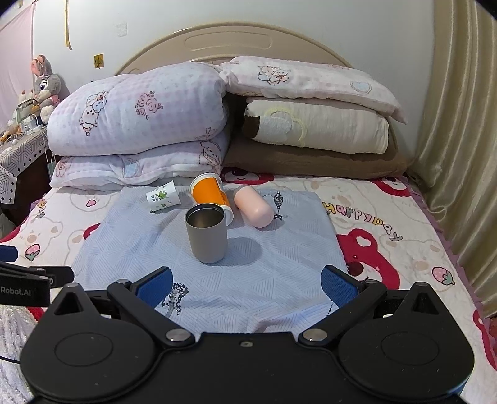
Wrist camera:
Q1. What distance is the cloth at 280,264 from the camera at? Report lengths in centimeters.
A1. 45.6 cm

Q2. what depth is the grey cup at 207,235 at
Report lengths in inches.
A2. 15.9 in

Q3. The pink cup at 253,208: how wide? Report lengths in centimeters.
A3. 6.4 cm

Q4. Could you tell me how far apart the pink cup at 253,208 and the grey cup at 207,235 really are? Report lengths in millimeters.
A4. 154 mm

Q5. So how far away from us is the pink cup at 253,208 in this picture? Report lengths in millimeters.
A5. 522 mm

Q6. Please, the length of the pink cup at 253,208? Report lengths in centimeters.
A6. 11.5 cm

